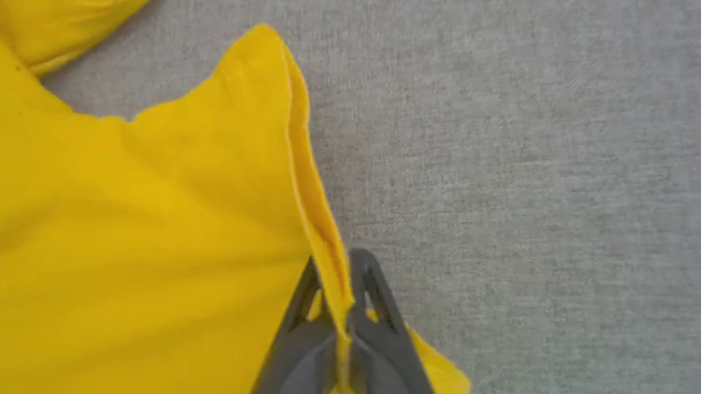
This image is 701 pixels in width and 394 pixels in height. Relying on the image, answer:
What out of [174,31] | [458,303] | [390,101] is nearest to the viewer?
[458,303]

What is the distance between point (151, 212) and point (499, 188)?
0.097 meters

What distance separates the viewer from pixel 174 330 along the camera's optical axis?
129 millimetres

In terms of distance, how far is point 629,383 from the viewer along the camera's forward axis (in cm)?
10.5

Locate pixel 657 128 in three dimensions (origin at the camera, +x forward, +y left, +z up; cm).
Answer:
(12.1, -7.6, 1.7)

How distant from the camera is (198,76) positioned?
0.156 metres

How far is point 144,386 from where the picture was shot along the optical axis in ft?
0.406

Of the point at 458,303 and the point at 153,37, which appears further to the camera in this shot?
the point at 153,37

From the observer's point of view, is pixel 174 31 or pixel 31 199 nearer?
pixel 31 199

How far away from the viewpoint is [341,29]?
0.490 ft

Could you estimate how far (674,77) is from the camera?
0.124 meters

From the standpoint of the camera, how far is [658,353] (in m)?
0.106

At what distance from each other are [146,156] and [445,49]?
9.3 cm

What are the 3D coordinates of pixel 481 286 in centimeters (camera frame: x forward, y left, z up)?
(11.7, -3.3, -2.2)

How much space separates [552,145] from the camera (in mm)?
124

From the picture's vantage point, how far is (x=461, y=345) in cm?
11.5

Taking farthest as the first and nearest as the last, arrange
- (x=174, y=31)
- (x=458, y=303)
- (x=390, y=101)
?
(x=174, y=31), (x=390, y=101), (x=458, y=303)

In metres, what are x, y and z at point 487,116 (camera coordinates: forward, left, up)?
(0.130, -0.037, 0.022)

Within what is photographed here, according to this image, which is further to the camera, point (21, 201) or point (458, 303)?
point (21, 201)

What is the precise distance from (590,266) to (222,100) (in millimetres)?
101

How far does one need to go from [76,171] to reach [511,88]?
130mm

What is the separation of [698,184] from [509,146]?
0.144 feet
